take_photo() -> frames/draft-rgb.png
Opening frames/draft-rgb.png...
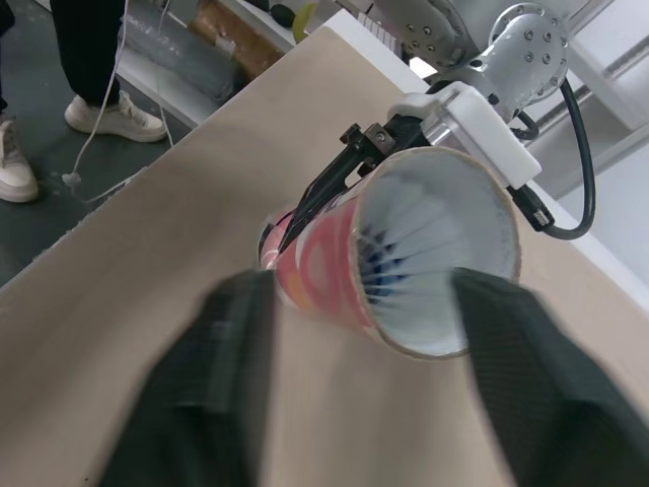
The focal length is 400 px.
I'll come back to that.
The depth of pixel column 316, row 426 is 21.8cm.
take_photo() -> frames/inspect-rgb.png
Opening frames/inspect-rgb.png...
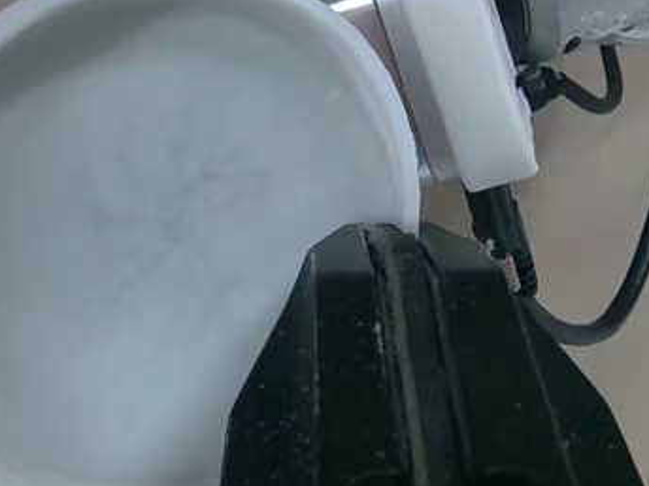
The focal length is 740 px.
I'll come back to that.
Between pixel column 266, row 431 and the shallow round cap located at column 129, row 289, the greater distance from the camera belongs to the shallow round cap located at column 129, row 289.
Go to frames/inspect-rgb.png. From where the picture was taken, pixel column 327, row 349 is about 6.7cm away.
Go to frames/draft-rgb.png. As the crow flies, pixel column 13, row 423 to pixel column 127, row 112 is 124.1cm.
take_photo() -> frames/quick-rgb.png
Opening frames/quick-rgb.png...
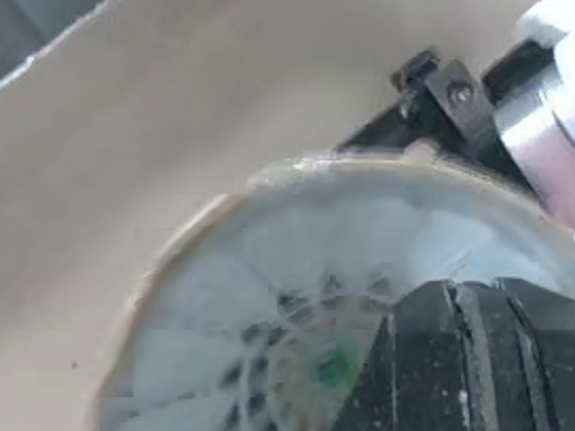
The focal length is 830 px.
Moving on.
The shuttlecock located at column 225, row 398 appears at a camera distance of 13.5cm.
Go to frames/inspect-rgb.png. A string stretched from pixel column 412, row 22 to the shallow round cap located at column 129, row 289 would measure 8.4cm.
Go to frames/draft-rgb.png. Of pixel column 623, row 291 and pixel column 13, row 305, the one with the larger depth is pixel column 623, row 291.
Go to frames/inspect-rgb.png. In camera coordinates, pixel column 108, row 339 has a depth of 10.2cm.
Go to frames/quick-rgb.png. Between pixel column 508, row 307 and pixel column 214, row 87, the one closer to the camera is pixel column 508, row 307.
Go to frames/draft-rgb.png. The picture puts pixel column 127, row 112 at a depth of 118.7cm.
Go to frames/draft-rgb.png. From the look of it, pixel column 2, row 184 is 90.7cm from the camera.
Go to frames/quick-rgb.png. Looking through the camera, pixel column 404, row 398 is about 6.7cm away.
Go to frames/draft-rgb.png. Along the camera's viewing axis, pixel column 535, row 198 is 19.0cm out.
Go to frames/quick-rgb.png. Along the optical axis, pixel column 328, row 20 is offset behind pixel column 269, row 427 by 14.6cm.
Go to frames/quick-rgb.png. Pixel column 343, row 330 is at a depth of 14.0cm.
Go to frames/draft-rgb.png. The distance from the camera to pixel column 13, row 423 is 14.6cm.
